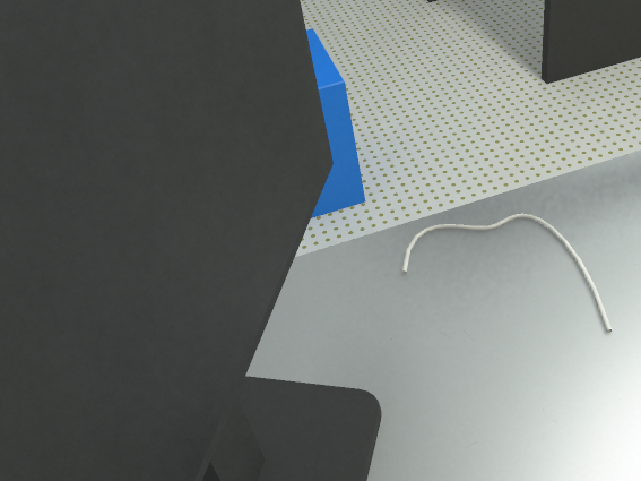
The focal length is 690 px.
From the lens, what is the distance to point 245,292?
523mm

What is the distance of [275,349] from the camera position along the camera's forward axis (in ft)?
2.321

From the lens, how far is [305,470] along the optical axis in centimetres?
59.2

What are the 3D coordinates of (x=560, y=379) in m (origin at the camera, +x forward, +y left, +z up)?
(0.619, -0.219, -0.128)

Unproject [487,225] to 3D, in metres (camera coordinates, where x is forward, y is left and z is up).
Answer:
(0.775, -0.191, 0.017)

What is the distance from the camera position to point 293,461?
0.601 metres

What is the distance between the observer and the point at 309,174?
0.641m

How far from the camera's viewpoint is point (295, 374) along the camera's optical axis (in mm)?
680

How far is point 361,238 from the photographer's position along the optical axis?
80.5 cm

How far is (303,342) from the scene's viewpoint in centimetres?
70.7

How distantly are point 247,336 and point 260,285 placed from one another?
0.043m

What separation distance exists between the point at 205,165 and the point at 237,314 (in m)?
0.120

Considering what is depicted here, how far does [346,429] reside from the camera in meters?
0.613

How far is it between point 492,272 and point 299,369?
0.753ft

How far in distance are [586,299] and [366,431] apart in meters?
0.262

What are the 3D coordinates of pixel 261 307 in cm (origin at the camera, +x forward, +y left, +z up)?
(55.3, 4.6, -5.3)
